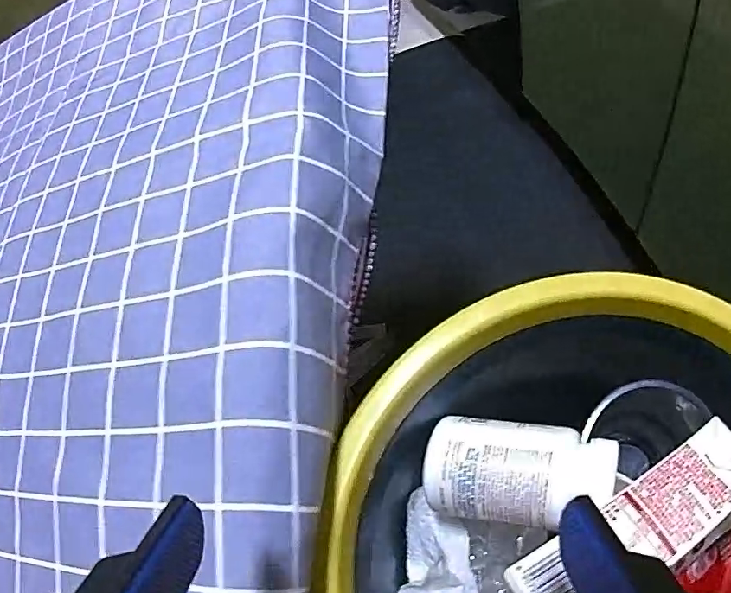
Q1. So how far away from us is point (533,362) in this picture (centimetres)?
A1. ~22.6 cm

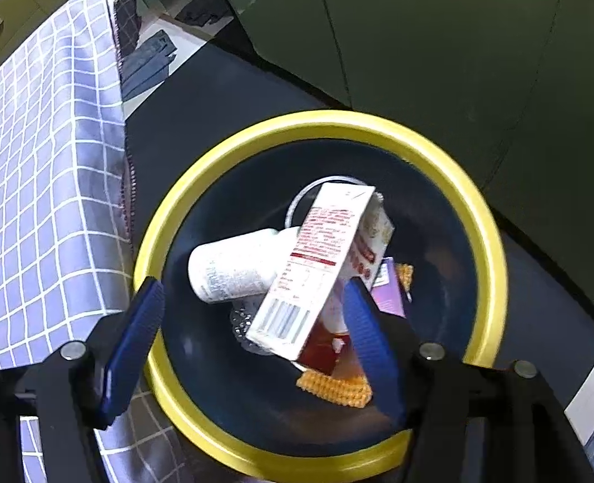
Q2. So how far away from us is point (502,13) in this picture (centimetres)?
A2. ~29.6 cm

